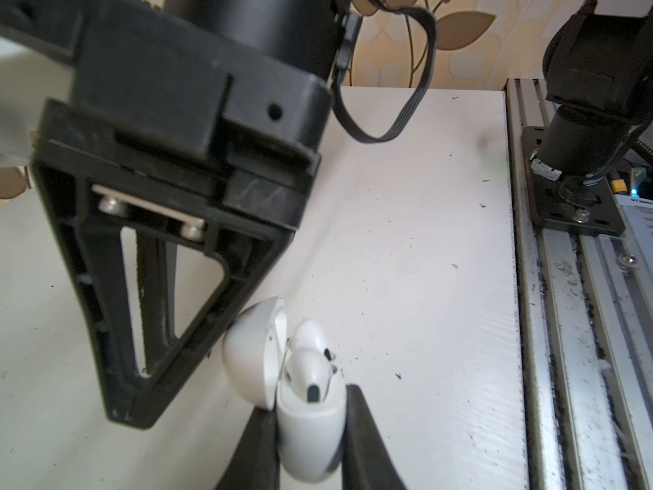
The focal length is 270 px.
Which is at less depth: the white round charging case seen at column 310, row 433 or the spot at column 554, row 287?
The white round charging case seen at column 310, row 433.
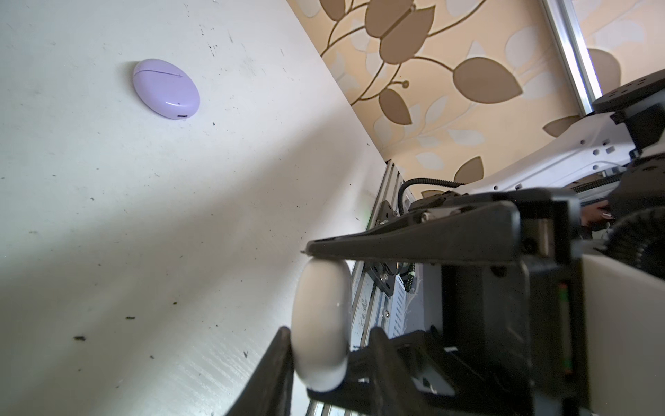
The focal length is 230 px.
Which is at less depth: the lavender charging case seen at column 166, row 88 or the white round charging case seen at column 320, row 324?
The white round charging case.
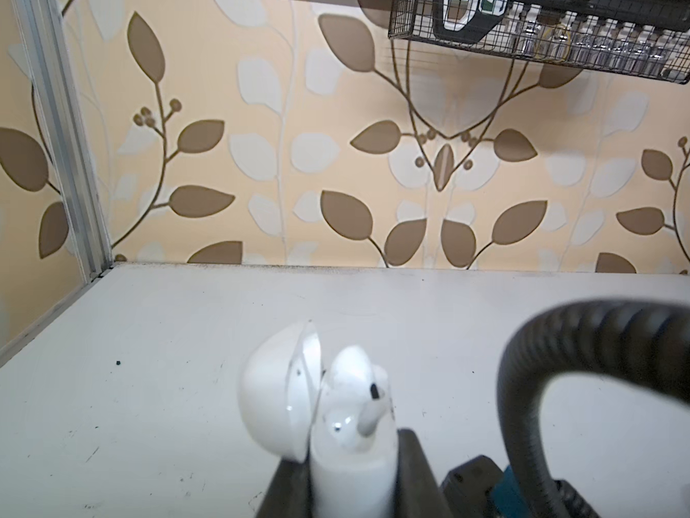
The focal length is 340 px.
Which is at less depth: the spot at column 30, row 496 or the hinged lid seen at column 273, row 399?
The hinged lid seen at column 273, row 399.
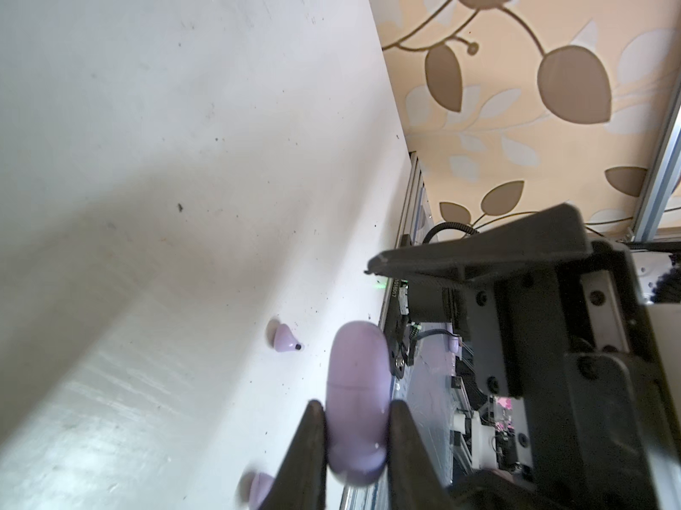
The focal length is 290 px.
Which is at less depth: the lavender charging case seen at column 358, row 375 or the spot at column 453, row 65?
The lavender charging case seen at column 358, row 375.
